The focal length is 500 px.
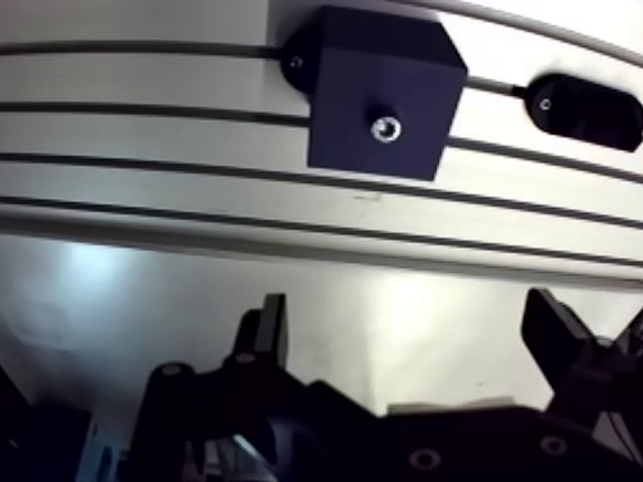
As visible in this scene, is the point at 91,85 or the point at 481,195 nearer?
the point at 91,85

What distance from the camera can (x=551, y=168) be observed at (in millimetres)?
354

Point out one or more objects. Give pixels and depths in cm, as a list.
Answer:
- dark blue block (357, 72): 23.4 cm
- black notched cradle (585, 110): 28.7 cm

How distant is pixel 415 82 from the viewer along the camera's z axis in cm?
23.7

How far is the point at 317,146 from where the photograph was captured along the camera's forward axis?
26.6 centimetres

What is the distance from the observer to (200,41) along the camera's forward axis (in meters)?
0.29

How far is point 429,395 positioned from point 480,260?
23.6 centimetres

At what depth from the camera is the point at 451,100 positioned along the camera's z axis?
0.24 meters

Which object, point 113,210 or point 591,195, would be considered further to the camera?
point 113,210

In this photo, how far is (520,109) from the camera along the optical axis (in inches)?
12.54

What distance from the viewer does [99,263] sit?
422mm

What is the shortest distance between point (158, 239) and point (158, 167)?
0.07 meters

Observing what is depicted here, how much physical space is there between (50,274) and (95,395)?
0.27 metres

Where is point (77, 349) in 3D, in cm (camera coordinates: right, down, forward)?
(-29.6, 13.1, 53.6)

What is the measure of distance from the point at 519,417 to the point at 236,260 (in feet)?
1.10

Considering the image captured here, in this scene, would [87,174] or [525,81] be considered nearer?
[525,81]

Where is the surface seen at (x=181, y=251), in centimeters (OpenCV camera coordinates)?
(-11.9, 0.9, 41.0)

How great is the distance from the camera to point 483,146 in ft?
1.15
